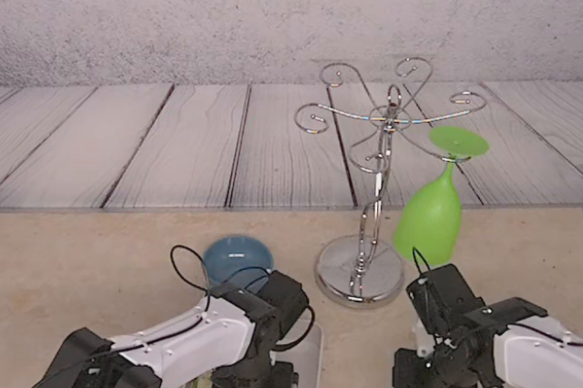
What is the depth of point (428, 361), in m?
0.80
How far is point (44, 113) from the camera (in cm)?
112.3
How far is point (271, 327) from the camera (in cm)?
75.3
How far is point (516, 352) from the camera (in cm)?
62.8
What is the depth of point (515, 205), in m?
1.27
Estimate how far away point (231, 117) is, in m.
1.13
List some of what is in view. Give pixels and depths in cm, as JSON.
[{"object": "green plastic wine glass", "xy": [428, 217], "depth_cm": 89.6}, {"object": "blue ceramic bowl", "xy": [229, 262], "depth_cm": 112.7}, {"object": "chrome wine glass rack", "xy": [365, 270], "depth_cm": 112.6}]
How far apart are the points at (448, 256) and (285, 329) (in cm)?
25.9
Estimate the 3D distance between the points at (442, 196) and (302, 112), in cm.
20.9
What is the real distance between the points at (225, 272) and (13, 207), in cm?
43.7
